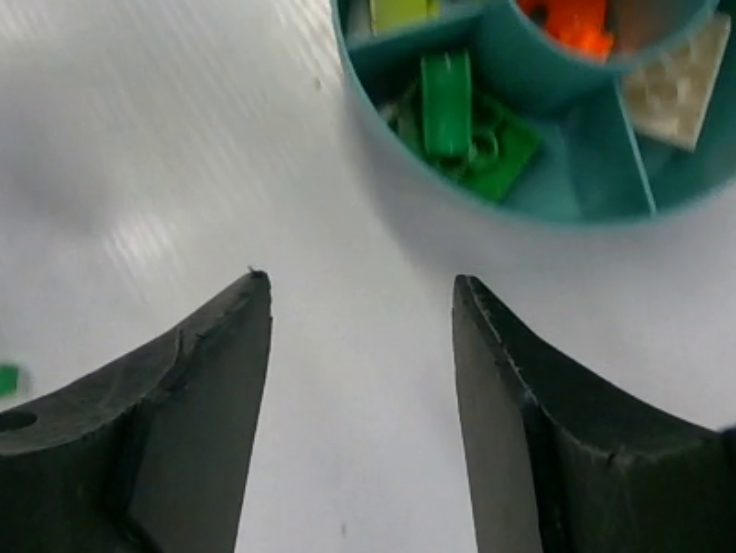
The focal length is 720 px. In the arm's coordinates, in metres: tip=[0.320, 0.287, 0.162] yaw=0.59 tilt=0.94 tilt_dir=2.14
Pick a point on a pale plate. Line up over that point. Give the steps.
Pale plate: at (681, 96)
Where the gripper would land: (366, 268)
Gap right in the picture: about 0.112 m
Gap up in the picture: about 0.062 m
Picture right, in the arm's axes = (cos(yaw), sin(yaw)) = (cos(0.59), sin(0.59)) = (0.831, 0.556)
Picture up, in the arm's axes = (-sin(yaw), cos(yaw)) = (-0.556, 0.831)
Move = gap right * picture right + gap up * picture up = 0.112 * (0.831, 0.556) + 0.062 * (-0.556, 0.831) = (0.059, 0.114) m
Target = tip + move = (0.320, 0.287) + (0.059, 0.114) = (0.379, 0.401) m
Distance to move = sqrt(0.059^2 + 0.114^2) = 0.128 m
Lined up to begin with (within 0.02 m)? 0.128 >= 0.02, so no
